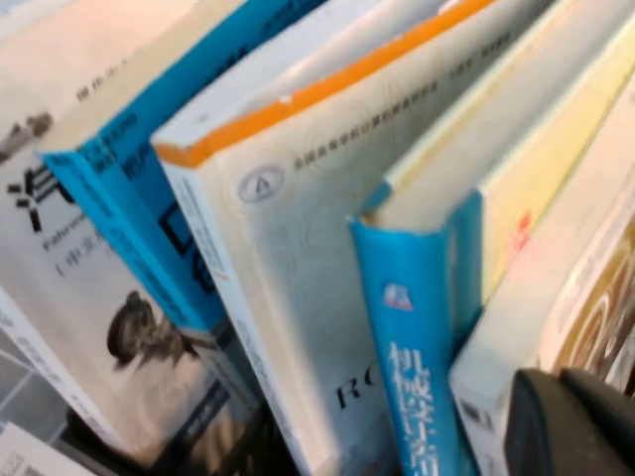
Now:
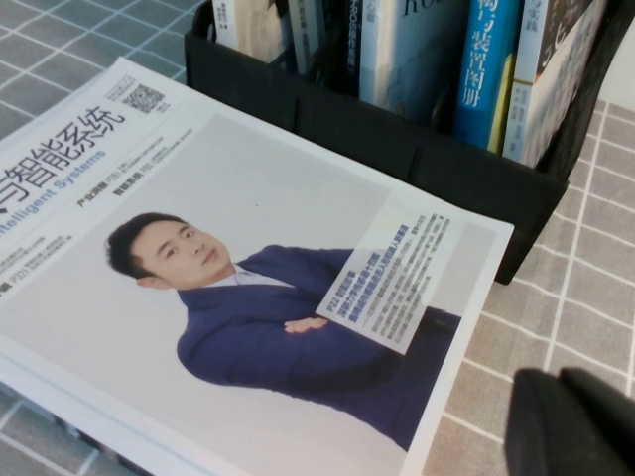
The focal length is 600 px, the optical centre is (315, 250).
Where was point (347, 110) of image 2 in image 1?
out of view
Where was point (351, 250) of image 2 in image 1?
out of view
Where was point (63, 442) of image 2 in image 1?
out of view
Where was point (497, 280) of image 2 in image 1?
out of view
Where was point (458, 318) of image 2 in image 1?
out of view
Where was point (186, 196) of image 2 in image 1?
out of view
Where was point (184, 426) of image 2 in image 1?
out of view
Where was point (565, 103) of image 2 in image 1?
hidden
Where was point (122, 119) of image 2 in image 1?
out of view
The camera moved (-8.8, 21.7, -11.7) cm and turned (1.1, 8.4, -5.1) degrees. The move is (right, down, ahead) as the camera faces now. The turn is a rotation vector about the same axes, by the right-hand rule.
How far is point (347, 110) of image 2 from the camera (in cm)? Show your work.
In image 1: out of view, so can't triangulate
Depth ≈ 36.2 cm
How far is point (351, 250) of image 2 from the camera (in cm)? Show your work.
In image 1: out of view, so can't triangulate
Depth ≈ 34.1 cm
